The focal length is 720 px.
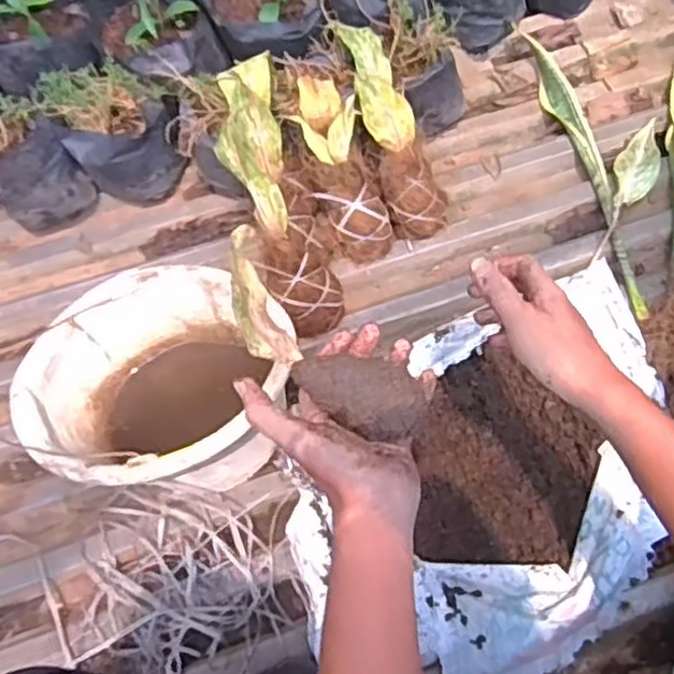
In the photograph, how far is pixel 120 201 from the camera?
1092mm

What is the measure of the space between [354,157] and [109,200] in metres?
0.392

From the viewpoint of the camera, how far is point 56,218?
1.068 meters

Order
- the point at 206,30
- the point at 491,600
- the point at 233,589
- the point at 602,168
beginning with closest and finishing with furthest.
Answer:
the point at 491,600 < the point at 233,589 < the point at 602,168 < the point at 206,30

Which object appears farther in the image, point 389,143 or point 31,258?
point 31,258

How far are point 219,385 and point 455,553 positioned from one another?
36.9cm

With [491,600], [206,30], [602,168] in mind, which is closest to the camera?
[491,600]

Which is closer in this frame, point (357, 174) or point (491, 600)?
point (491, 600)

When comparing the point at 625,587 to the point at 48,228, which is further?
the point at 48,228

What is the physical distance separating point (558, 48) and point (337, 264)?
475 millimetres

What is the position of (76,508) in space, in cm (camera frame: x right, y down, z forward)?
(-27.9, 19.2, 91.9)

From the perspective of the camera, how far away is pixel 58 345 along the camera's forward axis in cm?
81.0

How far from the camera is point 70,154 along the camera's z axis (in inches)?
40.22

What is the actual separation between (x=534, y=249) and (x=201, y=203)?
1.497 ft

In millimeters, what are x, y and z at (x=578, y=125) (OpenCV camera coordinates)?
(335, -295, 940)

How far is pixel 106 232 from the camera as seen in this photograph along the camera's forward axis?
42.04 inches

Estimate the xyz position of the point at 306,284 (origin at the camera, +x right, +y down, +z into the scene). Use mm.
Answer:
(-27, -63, 869)

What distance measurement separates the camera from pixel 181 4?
101.5 centimetres

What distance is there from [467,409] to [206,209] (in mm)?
463

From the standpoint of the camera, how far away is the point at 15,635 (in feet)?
2.852

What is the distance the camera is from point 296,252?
2.813 feet

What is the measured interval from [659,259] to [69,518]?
762 millimetres

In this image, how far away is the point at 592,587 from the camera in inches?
26.11
